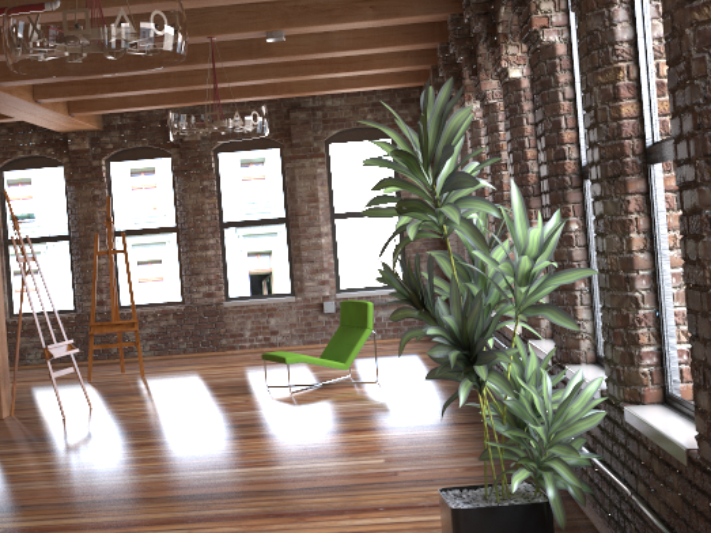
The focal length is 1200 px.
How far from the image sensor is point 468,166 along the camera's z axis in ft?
17.0

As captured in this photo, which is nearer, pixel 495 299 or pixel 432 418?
pixel 495 299

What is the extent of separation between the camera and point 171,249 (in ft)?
52.5

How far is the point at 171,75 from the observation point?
12.4 metres

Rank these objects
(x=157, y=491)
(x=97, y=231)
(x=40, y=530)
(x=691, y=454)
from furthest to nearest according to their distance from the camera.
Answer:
1. (x=97, y=231)
2. (x=157, y=491)
3. (x=40, y=530)
4. (x=691, y=454)

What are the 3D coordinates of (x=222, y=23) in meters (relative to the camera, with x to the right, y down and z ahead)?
(-1.06, -1.93, 9.46)

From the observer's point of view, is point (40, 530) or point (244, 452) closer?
point (40, 530)

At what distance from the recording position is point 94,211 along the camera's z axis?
15826 millimetres

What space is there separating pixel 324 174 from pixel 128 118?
2695 mm

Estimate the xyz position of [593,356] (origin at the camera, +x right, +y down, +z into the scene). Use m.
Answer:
(1.25, 0.47, 6.45)

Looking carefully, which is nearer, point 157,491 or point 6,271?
point 157,491

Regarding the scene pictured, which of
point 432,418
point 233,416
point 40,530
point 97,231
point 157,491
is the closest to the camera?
point 40,530

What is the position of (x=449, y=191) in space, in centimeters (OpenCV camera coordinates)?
(38, -31, 489)

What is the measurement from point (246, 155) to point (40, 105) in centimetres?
383

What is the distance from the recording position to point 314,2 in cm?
945

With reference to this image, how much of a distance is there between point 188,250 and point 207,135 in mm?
6048

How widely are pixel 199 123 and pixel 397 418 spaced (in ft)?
9.09

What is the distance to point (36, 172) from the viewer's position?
52.5ft

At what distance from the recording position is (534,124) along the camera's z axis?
25.8 feet

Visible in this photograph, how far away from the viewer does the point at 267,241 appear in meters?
16.0

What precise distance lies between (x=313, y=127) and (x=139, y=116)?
91.0 inches

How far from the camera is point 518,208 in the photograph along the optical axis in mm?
4877

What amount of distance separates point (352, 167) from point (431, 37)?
16.9 feet
